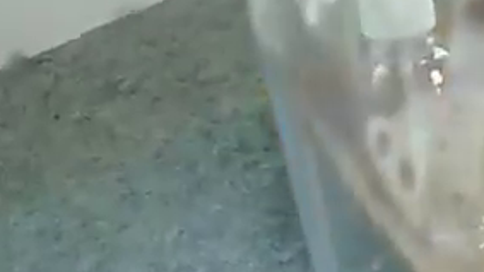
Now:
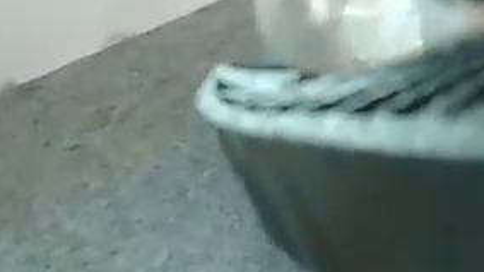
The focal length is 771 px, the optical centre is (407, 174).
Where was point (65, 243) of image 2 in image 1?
[77, 216]
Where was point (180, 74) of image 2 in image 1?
[189, 47]
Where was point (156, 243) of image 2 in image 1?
[167, 217]
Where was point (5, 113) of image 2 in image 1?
[15, 86]
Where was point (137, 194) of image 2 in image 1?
[148, 167]
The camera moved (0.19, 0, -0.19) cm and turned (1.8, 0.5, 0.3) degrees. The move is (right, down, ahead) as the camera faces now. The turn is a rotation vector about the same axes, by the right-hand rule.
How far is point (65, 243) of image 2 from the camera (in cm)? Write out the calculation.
In image 1: (77, 216)
Lens distortion: small
Without the rotation = (77, 216) rotated by (-1.8, -0.5, -0.3) degrees = (69, 242)
Shift in x = 69 - 65 = 4 px, too small to triangulate
Depth by eye ~ 34.8 cm
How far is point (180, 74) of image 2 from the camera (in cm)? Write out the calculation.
In image 1: (189, 47)
Lens distortion: small
Without the rotation = (189, 47) rotated by (-1.8, -0.5, -0.3) degrees = (182, 73)
Shift in x = 182 - 180 = 2 px, too small to triangulate
Depth by eye ~ 42.0 cm
